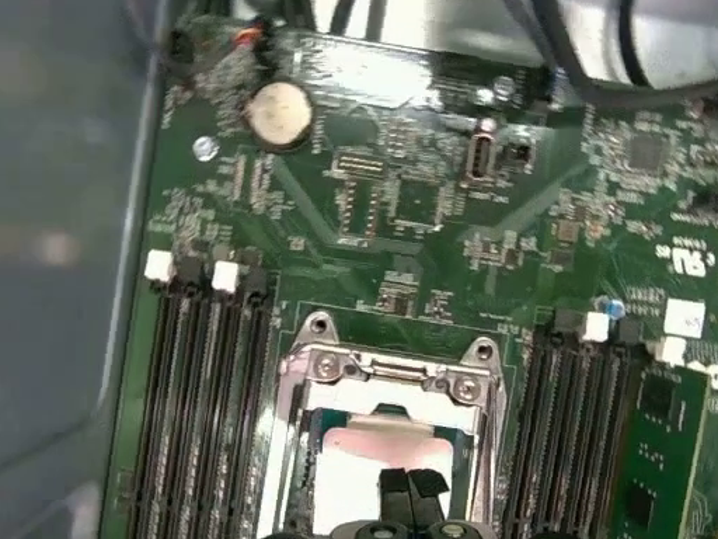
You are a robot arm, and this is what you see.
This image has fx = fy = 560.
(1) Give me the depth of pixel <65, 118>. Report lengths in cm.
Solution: 13.8 cm
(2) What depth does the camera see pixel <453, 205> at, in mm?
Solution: 186 mm
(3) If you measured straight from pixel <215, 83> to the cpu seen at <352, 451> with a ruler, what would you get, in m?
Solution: 0.128 m
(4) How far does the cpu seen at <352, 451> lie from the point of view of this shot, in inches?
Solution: 6.9 in
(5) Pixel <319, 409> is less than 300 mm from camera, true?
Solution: yes
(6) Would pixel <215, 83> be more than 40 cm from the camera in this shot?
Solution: no
